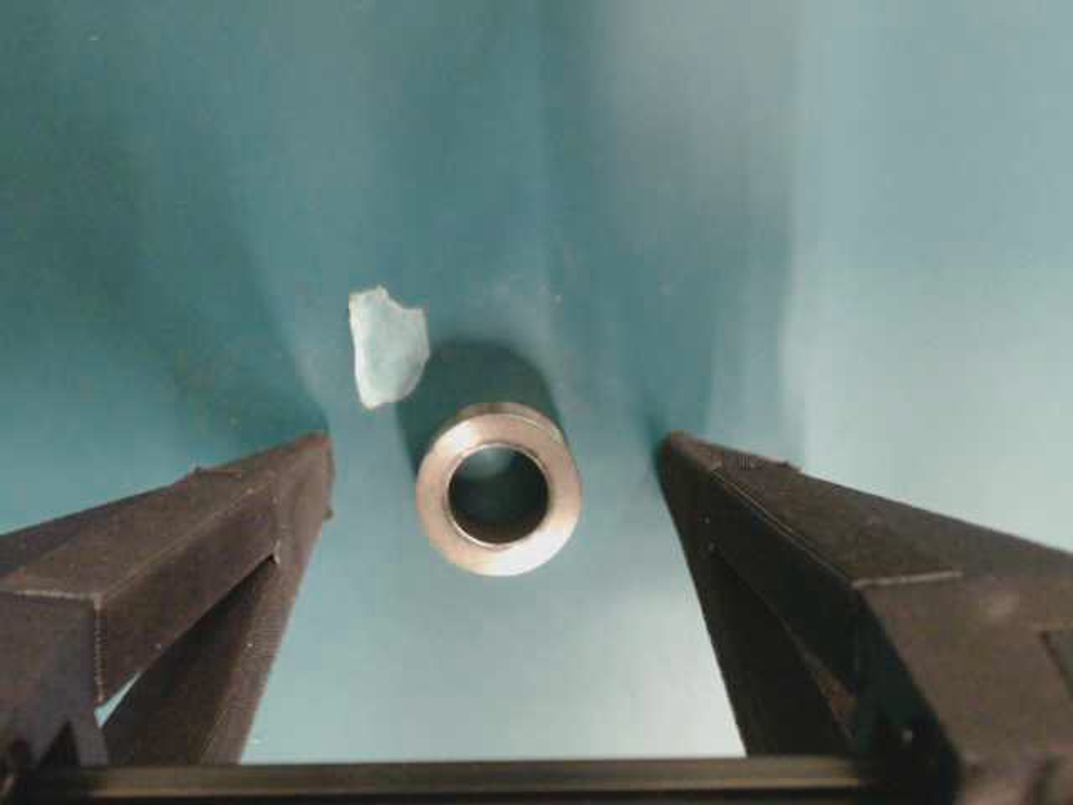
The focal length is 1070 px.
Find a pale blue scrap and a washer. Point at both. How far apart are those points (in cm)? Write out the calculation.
Pale blue scrap: pixel (388, 344), depth ≈ 16.3 cm
Washer: pixel (498, 490), depth ≈ 16.7 cm
Gap in the image plane ≈ 2.8 cm
Depth gap = 16.7 − 16.3 = 0.4 cm
Distance = √(gap in the image plane² + depth gap²) = √(2.8² + 0.4²) = 2.8 cm
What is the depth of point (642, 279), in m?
0.162
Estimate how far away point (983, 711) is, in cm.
7.4
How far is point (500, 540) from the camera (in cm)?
16.0
